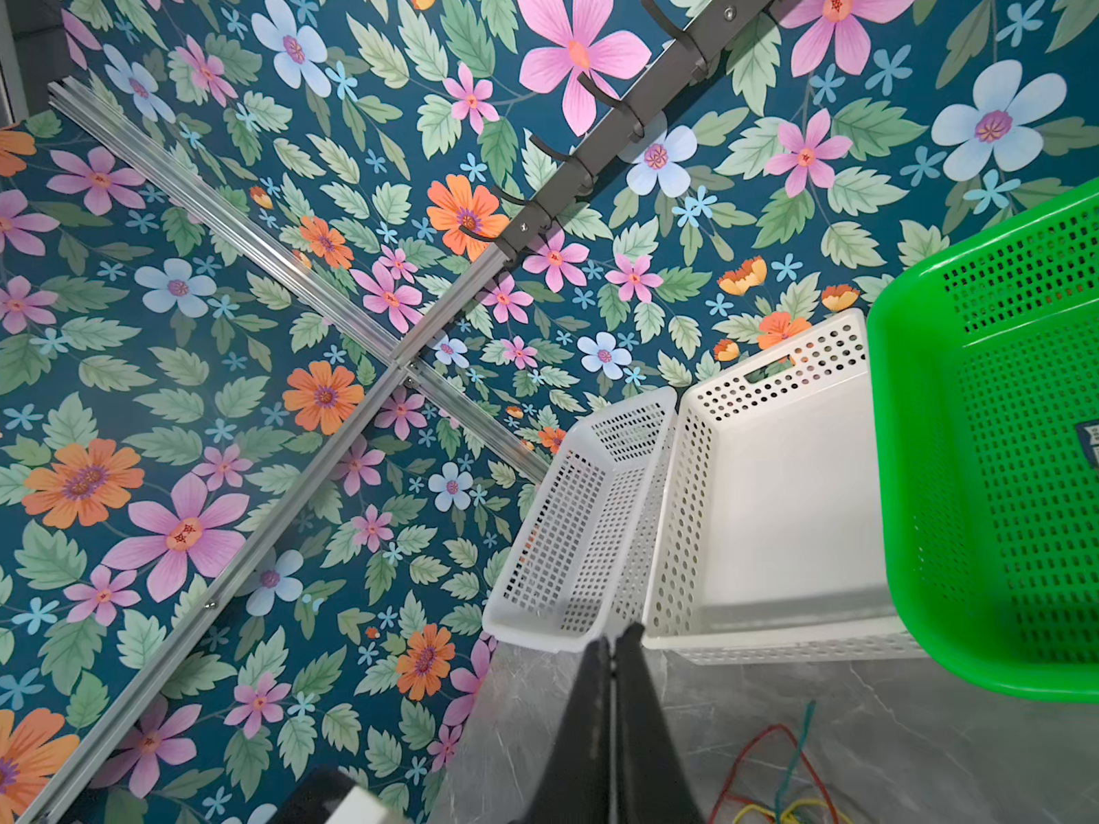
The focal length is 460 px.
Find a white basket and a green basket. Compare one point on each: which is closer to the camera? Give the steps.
White basket: at (569, 590), depth ≈ 72.0 cm
Green basket: at (1063, 579), depth ≈ 32.1 cm
Compare the depths: 32.1 < 72.0
Closer: green basket
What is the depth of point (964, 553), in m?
0.356
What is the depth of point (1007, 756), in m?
0.295
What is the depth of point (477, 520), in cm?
92.3
